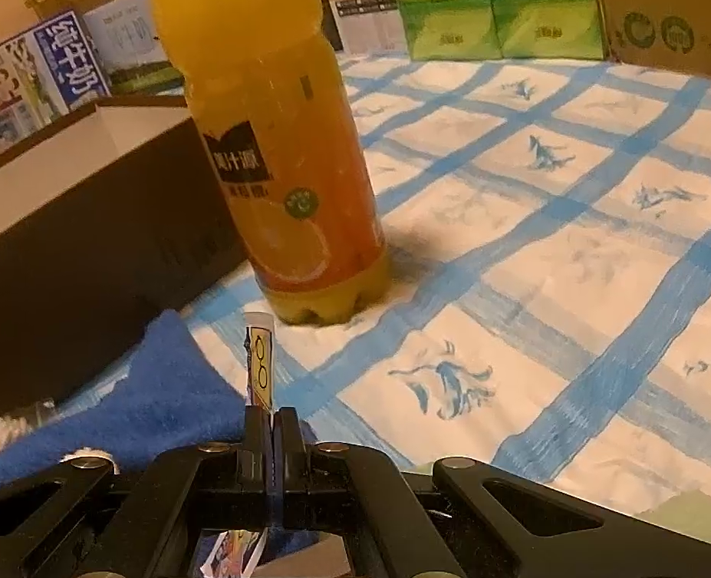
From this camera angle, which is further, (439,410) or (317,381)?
(317,381)

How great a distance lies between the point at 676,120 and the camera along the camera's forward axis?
43.5cm

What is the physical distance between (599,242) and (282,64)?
8.60 inches

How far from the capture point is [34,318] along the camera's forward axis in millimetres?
312

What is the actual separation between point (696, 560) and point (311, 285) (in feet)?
0.945

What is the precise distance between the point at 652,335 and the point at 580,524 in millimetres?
231

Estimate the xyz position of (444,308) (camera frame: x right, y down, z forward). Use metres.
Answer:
(0.052, 0.011, 0.329)

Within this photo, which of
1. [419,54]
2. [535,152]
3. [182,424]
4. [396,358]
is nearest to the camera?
[182,424]

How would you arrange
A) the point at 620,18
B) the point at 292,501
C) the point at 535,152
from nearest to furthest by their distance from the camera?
1. the point at 292,501
2. the point at 535,152
3. the point at 620,18

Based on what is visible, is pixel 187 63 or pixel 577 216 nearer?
pixel 187 63

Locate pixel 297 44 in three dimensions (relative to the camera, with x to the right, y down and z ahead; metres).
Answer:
(-0.026, -0.123, 0.269)

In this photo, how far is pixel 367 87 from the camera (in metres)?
0.684

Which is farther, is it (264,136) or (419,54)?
(419,54)

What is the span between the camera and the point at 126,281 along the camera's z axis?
0.358 meters

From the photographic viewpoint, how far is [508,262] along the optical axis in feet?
1.137

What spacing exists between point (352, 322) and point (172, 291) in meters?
0.133

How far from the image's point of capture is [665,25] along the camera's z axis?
0.496 m

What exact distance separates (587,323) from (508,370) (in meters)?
0.053

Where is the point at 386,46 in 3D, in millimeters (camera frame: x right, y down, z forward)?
(53, -348, 780)

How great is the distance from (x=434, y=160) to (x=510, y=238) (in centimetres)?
14.2

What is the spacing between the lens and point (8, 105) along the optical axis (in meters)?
0.867

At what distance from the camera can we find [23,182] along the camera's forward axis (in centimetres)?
49.7

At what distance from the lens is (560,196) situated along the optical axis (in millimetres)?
392
